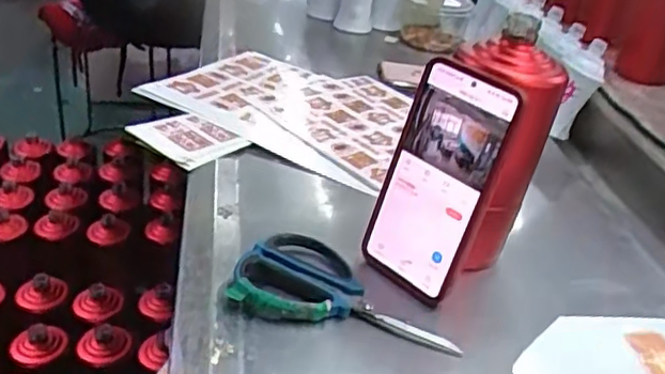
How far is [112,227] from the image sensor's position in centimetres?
124.0

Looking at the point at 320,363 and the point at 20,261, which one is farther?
the point at 20,261

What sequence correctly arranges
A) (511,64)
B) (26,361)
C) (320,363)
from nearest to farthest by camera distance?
(320,363) → (511,64) → (26,361)

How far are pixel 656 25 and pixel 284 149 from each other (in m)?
0.633

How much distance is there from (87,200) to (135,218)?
0.391 ft

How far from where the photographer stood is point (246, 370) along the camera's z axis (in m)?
0.428

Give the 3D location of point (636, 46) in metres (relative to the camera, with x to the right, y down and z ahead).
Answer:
(0.451, -0.209, 1.015)

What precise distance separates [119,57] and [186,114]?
3.846ft

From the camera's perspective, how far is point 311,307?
18.66 inches

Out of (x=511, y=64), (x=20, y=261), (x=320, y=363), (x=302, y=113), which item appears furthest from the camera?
(x=20, y=261)

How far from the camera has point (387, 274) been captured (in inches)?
20.82

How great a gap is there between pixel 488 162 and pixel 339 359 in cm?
16.8

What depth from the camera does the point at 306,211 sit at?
612mm

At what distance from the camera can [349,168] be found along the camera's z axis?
0.671m

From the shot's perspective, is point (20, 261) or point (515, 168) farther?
point (20, 261)

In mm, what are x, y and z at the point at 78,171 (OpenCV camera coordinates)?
(-501, -31, 1351)

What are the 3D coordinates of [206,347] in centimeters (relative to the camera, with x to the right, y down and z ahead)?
(-8.0, 10.2, 43.3)

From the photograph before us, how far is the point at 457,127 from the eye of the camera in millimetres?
488

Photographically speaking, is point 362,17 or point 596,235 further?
point 362,17

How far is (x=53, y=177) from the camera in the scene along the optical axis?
1354 mm

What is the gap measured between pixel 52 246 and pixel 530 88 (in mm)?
1029

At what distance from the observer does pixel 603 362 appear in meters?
0.440

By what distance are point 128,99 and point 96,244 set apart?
783 millimetres
